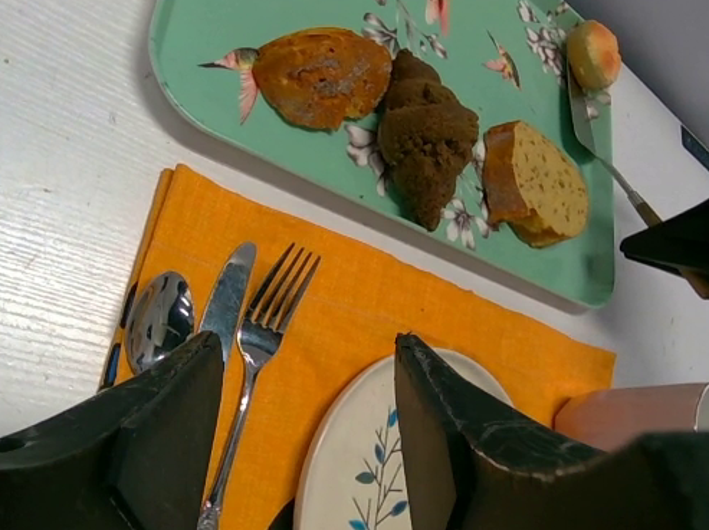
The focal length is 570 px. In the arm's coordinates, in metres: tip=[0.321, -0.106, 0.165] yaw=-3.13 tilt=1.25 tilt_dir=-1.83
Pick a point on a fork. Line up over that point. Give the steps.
Fork: pixel (255, 349)
Going straight down, the gripper lands at: (120, 386)
Gap right in the picture: about 0.068 m
Gap up in the picture: about 0.023 m
Picture right, in the arm's axes = (cos(yaw), sin(yaw)) = (cos(-3.13), sin(-3.13)) = (-1.000, -0.012)
Picture up, in the arm's axes = (-sin(yaw), cos(yaw)) = (0.012, -1.000)
Move = gap right * picture right + gap up * picture up = 0.068 * (-1.000, -0.012) + 0.023 * (0.012, -1.000) = (-0.068, -0.024) m
Target = tip + move = (0.321, -0.106) + (-0.068, -0.024) = (0.253, -0.130) m
Length of the move = sqrt((-0.068)^2 + (-0.024)^2) = 0.072 m
Lined up already (within 0.02 m)? 0.072 >= 0.02, so no
